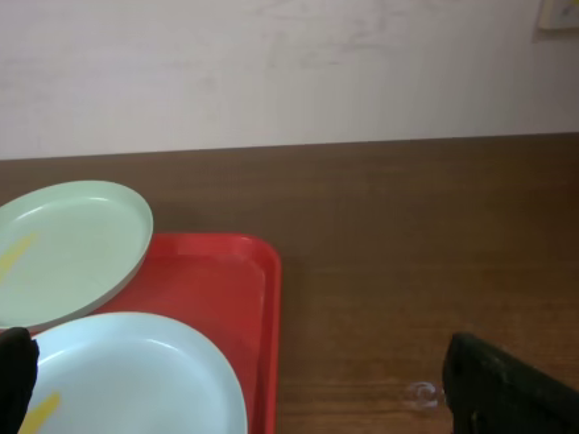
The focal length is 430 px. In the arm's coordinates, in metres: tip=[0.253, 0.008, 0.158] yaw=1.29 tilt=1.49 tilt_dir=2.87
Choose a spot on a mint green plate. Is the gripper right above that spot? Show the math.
Mint green plate: at (46, 257)
Going straight down, the gripper lands: below the picture
Error right in the picture ≈ -0.196 m
Error up in the picture ≈ 0.256 m
Picture right, in the arm's axes = (cos(yaw), sin(yaw)) = (cos(1.29), sin(1.29)) = (0.277, 0.961)
Picture up, in the arm's axes = (-sin(yaw), cos(yaw)) = (-0.961, 0.277)
Move = error right × picture right + error up × picture up = -0.196 × (0.277, 0.961) + 0.256 × (-0.961, 0.277) = (-0.300, -0.117) m
New position = tip + move = (0.253, 0.008) + (-0.300, -0.117) = (-0.047, -0.109) m
Distance to move = √((-0.300)² + (-0.117)²) = 0.322 m
Lined up (within 0.02 m)? 0.322 ≥ 0.02, so no
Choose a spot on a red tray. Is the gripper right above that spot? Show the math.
Red tray: at (207, 281)
Going straight down, the gripper lands: below the picture
Error right in the picture ≈ -0.041 m
Error up in the picture ≈ 0.223 m
Picture right, in the arm's axes = (cos(yaw), sin(yaw)) = (cos(1.29), sin(1.29)) = (0.277, 0.961)
Picture up, in the arm's axes = (-sin(yaw), cos(yaw)) = (-0.961, 0.277)
Move = error right × picture right + error up × picture up = -0.041 × (0.277, 0.961) + 0.223 × (-0.961, 0.277) = (-0.226, 0.022) m
New position = tip + move = (0.253, 0.008) + (-0.226, 0.022) = (0.027, 0.030) m
Distance to move = √((-0.226)² + 0.022²) = 0.227 m
Lined up (within 0.02 m)? 0.227 ≥ 0.02, so no
